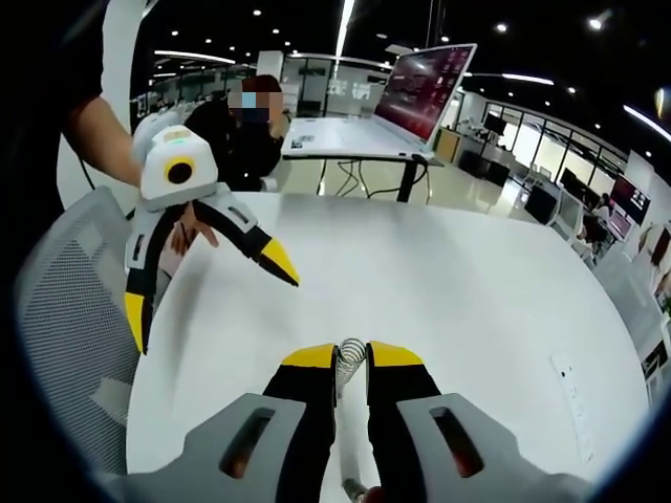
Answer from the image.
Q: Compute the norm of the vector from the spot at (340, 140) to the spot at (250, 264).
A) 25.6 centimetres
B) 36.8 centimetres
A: A
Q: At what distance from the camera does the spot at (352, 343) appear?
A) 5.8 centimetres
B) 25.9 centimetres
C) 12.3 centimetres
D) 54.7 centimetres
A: C
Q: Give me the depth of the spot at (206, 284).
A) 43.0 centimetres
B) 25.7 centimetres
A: B
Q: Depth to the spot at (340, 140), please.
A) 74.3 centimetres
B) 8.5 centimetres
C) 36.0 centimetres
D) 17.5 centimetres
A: C
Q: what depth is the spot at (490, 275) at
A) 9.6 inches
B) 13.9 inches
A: B
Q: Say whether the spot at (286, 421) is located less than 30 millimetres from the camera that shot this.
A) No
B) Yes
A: A
